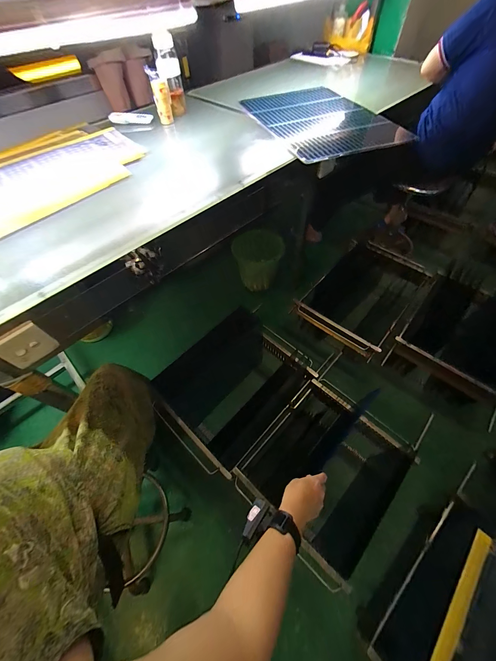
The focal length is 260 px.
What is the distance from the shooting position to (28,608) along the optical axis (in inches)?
6.80

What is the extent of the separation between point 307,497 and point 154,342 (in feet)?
3.492

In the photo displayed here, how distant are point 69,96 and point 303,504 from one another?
6.156 feet

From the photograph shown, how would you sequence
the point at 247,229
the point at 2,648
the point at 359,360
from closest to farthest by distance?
the point at 2,648
the point at 359,360
the point at 247,229

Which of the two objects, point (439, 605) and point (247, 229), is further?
point (247, 229)

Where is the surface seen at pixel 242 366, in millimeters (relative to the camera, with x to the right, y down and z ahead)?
(-22, 144, 1031)

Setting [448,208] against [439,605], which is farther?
[448,208]

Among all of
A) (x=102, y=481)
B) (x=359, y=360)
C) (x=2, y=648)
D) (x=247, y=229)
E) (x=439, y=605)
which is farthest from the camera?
(x=247, y=229)

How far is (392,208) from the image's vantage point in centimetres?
138.8

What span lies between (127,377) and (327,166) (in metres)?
0.965

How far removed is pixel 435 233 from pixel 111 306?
1.632m

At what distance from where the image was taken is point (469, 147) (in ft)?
3.434

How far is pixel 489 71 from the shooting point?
2.839 ft

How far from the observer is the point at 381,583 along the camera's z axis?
2.588ft

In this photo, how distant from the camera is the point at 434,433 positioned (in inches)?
39.57

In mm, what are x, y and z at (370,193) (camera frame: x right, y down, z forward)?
(620, -694, 1297)

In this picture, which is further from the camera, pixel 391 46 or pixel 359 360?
pixel 391 46

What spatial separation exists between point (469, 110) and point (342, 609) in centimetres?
176.0

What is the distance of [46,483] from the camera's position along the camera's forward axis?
347 millimetres

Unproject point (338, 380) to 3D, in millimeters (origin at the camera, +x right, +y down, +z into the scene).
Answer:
(395, 216, 1114)

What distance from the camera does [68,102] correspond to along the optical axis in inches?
47.98

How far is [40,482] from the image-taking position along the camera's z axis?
0.346m

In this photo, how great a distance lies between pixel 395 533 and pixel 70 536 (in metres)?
1.029
